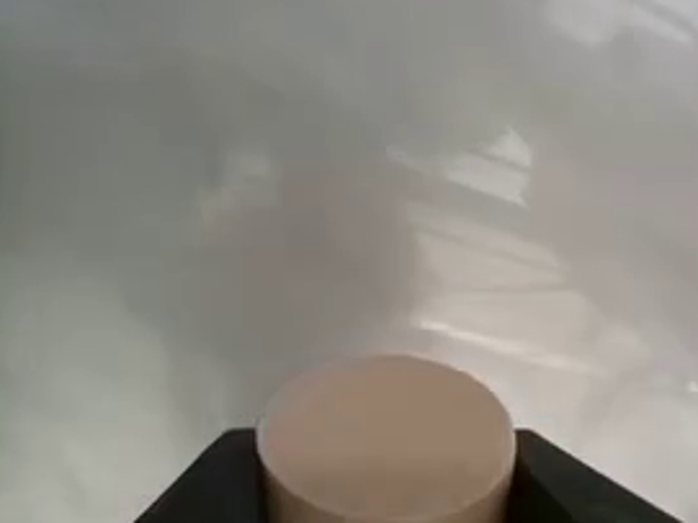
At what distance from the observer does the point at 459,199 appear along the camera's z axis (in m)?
0.119

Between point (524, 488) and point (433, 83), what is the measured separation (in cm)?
5.2

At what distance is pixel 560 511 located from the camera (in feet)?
0.270

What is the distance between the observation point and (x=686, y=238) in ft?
0.427

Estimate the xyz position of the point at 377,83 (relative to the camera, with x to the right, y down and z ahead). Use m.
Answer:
(0.003, -0.022, 0.109)

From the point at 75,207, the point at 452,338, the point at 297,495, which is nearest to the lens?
the point at 297,495

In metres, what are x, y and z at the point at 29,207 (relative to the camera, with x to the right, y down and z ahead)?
(-0.040, -0.007, 0.106)

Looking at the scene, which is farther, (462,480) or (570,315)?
(570,315)

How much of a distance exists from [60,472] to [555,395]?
80 millimetres

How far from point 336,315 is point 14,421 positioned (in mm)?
49

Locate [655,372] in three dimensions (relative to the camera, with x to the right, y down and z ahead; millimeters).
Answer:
(51, 19, 142)

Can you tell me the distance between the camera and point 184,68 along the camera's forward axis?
10.2cm

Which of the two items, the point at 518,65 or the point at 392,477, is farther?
the point at 518,65

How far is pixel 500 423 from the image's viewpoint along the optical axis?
0.314 feet

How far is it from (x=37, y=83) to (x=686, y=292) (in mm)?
100

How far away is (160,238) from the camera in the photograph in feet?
0.366

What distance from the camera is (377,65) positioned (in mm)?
108

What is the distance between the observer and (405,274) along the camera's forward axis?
122 mm

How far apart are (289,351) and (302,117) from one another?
35mm

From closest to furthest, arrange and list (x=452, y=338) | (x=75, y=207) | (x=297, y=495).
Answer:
(x=297, y=495) < (x=75, y=207) < (x=452, y=338)

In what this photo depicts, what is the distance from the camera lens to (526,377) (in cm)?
13.6

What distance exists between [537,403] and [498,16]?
0.207ft

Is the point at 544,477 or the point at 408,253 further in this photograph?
the point at 408,253
